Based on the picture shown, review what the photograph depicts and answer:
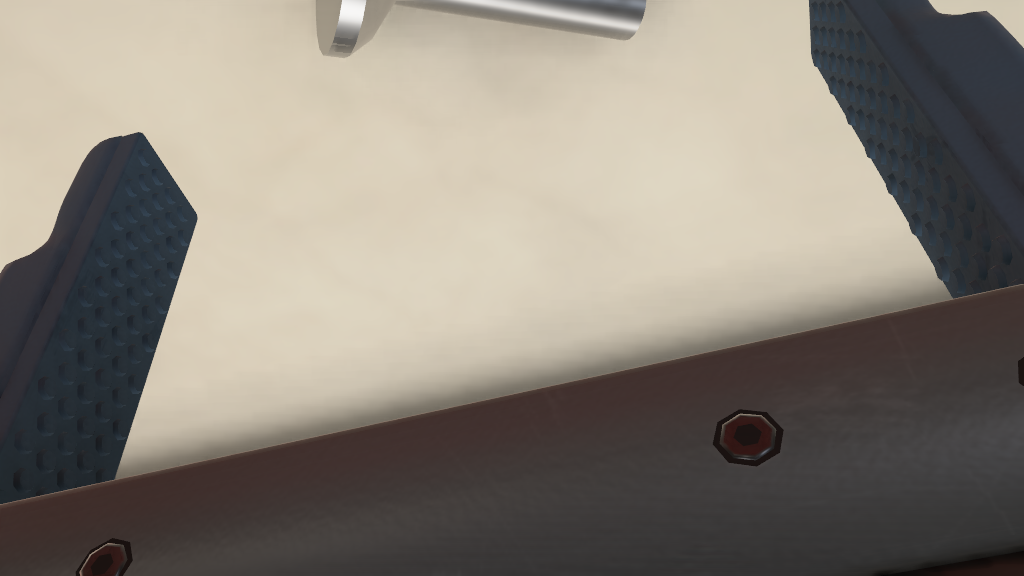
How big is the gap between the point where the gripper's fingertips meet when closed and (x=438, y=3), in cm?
2.9

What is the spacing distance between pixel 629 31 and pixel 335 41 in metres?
0.061

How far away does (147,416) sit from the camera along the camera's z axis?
0.918 feet

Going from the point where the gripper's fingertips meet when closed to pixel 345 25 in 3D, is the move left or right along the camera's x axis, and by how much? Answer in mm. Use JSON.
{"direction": "left", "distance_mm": 23}

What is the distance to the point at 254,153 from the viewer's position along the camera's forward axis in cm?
21.6

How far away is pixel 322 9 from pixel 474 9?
1.15 inches

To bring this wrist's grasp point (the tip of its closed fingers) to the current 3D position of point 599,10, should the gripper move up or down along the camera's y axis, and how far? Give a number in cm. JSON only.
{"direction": "up", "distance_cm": 2.3}

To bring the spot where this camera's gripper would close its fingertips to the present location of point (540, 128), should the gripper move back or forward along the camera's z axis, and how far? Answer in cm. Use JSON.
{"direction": "forward", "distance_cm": 6.4}

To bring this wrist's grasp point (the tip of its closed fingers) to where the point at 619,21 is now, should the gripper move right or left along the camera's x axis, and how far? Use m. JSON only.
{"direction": "right", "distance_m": 0.028}

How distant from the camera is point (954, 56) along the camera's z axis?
0.349 ft

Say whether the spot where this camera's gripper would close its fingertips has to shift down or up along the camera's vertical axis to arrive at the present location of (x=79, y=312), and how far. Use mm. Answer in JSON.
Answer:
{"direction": "down", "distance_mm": 36}

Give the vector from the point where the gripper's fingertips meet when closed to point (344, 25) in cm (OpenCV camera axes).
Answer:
(-2.3, -1.3, 0.6)

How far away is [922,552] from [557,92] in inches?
6.56

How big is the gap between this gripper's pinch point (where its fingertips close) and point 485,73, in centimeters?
5.6

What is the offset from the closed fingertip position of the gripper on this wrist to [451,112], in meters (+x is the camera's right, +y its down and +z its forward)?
(-0.008, -0.009, 0.060)

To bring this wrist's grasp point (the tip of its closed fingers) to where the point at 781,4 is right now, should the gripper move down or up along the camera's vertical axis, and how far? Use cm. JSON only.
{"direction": "up", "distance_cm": 2.9}

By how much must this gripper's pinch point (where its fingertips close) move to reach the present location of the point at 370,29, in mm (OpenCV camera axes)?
(-19, -14, 10)

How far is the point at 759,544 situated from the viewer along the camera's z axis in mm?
57

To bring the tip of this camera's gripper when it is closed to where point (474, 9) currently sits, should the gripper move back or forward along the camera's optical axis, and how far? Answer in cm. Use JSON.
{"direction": "forward", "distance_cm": 2.2}

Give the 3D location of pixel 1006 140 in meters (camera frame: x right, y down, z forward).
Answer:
(0.052, -0.015, 0.094)
